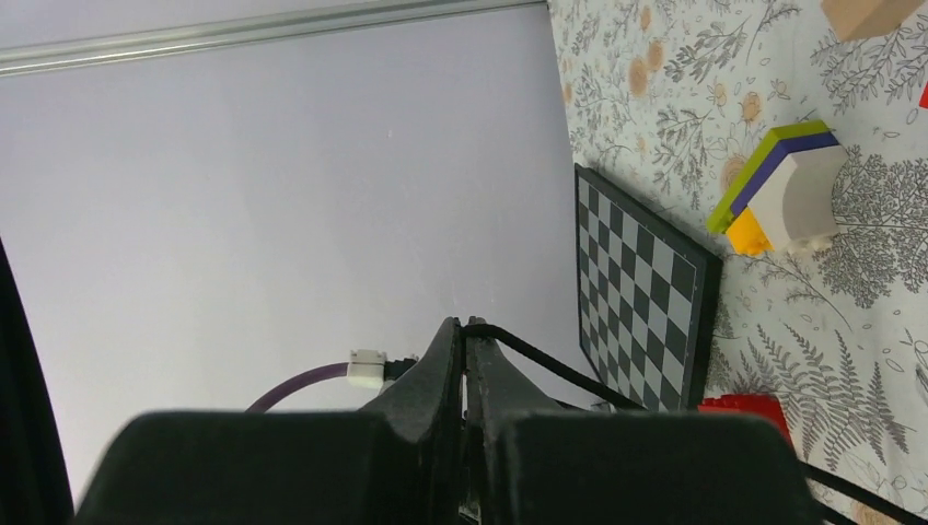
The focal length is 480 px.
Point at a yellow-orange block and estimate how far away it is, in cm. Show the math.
Location: (749, 241)
Edge pixels: (735, 218), (756, 254)
Apparent size = √((756 − 735)² + (254 − 218)²) = 42 px
Physical size ≈ 2.7 cm
Distance = focal length × physical size / apparent size = 480 × 2.7 / 42 = 30.9 cm
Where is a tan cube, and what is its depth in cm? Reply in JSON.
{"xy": [865, 24], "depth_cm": 21.8}
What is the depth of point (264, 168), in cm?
77.2
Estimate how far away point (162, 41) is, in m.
0.726
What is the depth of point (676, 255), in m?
0.425
